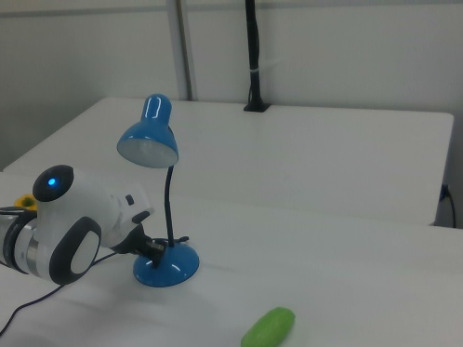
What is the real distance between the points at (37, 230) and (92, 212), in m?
0.087
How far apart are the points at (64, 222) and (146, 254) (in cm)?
26.4
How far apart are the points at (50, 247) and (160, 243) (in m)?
0.260
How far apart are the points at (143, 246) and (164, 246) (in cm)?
3.9
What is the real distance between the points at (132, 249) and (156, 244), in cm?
5.1
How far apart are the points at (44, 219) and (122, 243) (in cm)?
18.1
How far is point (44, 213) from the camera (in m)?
0.843
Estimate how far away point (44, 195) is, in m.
0.838
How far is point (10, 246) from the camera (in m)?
0.880
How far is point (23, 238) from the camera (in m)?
0.869
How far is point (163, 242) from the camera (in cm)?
105.0
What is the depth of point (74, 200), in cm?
84.7
